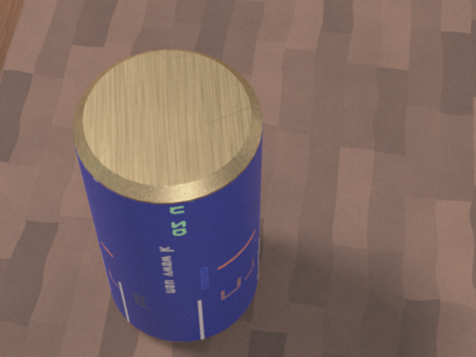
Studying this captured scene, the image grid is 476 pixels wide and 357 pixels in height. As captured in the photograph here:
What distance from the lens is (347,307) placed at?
0.432 m

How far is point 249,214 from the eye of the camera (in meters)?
0.361

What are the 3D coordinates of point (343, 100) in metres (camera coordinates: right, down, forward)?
(0.053, -0.039, 0.494)

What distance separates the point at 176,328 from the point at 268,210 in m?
0.081

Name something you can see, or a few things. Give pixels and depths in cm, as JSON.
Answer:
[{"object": "can", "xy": [174, 190], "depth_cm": 32.2}]

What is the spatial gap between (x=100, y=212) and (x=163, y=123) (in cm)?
4.2

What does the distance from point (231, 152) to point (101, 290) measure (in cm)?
13.6

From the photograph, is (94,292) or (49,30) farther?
(49,30)

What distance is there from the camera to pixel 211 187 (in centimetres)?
32.5

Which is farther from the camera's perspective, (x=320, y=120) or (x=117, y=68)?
(x=320, y=120)

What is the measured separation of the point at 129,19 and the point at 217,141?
212 millimetres

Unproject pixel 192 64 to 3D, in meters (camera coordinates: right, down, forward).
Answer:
(-0.016, -0.041, 0.350)

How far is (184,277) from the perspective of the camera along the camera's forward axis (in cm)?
36.9

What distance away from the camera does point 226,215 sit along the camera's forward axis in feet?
1.126

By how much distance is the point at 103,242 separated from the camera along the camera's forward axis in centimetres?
37.3

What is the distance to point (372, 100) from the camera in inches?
19.44

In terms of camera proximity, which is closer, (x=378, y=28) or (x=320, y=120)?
(x=320, y=120)

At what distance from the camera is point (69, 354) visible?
420 millimetres
